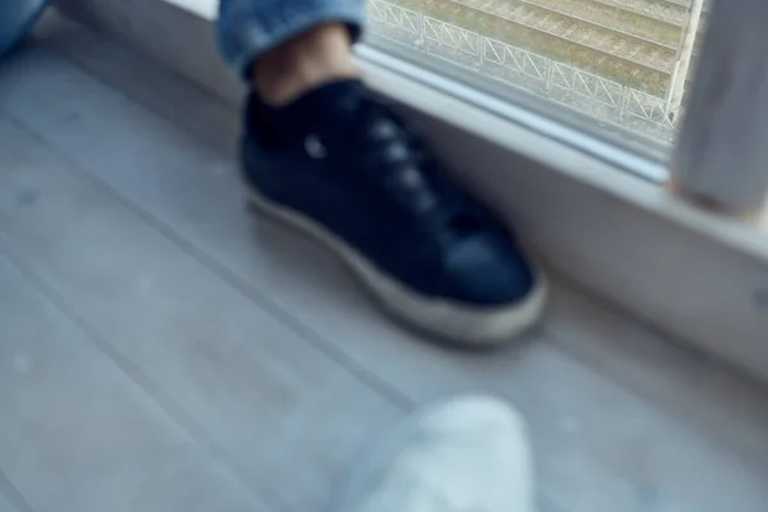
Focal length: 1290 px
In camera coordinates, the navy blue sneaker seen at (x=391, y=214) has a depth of 925 mm.
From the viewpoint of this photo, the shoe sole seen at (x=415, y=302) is 918 mm away.
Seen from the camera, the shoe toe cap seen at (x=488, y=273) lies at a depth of 900 mm.
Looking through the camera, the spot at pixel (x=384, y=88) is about 1008 mm away.
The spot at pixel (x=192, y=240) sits 1019 mm from the camera.
